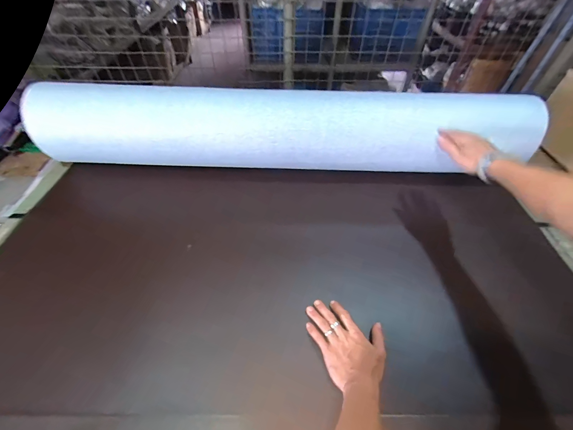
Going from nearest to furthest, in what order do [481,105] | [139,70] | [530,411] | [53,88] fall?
[530,411]
[53,88]
[481,105]
[139,70]

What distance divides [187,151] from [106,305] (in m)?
0.434

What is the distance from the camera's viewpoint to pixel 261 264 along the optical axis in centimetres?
70.1

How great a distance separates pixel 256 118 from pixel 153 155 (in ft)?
1.058

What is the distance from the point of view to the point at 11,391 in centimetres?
44.5

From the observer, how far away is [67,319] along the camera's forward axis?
0.537 m

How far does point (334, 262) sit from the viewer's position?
0.687 metres

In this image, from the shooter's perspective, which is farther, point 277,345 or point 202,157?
point 202,157

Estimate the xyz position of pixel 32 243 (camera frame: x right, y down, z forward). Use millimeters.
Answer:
(-614, 68, 628)

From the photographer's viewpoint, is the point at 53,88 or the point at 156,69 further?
the point at 156,69

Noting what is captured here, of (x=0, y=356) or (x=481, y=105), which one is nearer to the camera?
(x=0, y=356)

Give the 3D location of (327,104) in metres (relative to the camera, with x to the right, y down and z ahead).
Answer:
(0.109, -0.296, 0.698)

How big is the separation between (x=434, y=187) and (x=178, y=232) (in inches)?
30.54

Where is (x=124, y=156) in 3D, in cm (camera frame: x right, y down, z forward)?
(-46.8, -17.0, 75.2)

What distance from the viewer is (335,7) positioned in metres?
1.017

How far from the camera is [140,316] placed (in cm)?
58.2

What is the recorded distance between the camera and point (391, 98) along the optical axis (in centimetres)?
71.0

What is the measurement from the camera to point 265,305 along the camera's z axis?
0.682m

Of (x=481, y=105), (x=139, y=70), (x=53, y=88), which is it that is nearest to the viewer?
(x=53, y=88)

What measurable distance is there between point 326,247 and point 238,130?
1.298ft

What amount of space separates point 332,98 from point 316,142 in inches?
5.06

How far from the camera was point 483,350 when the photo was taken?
0.540 metres

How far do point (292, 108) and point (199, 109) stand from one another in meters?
0.247
